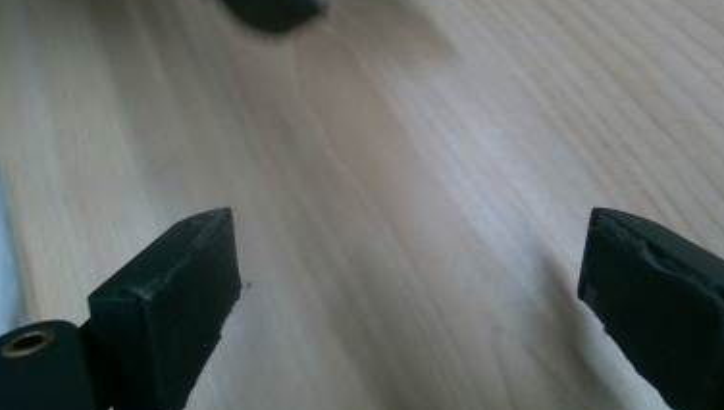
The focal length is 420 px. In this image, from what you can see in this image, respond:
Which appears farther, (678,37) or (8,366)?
(678,37)

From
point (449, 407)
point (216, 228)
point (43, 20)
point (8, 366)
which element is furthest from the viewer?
point (43, 20)

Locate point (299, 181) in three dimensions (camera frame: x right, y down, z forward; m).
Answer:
(-0.020, -0.007, 0.136)

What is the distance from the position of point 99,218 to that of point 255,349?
0.073 meters

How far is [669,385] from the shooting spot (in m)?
0.067

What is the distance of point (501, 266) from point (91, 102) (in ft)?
0.524

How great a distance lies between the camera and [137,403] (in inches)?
2.56

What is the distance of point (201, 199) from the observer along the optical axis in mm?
140

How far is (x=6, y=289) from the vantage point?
0.141 meters

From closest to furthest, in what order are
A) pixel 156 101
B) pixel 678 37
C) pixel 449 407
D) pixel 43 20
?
1. pixel 449 407
2. pixel 678 37
3. pixel 156 101
4. pixel 43 20

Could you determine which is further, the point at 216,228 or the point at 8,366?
the point at 216,228

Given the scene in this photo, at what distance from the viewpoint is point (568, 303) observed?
11.0 cm

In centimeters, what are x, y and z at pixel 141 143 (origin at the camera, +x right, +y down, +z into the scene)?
(-7.9, -2.2, 15.1)

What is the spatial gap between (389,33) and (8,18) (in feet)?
0.552

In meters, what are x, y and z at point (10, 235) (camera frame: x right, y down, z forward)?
(-0.122, 0.011, 0.148)

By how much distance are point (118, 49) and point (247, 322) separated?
0.124m

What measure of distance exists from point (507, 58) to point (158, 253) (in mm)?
120

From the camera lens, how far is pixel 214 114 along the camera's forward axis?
150 millimetres

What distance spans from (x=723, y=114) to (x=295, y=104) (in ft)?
0.434

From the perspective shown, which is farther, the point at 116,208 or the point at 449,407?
the point at 116,208

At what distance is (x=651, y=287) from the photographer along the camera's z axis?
6.9 centimetres

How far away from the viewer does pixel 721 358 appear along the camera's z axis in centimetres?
5.7

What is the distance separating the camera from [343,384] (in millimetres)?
113
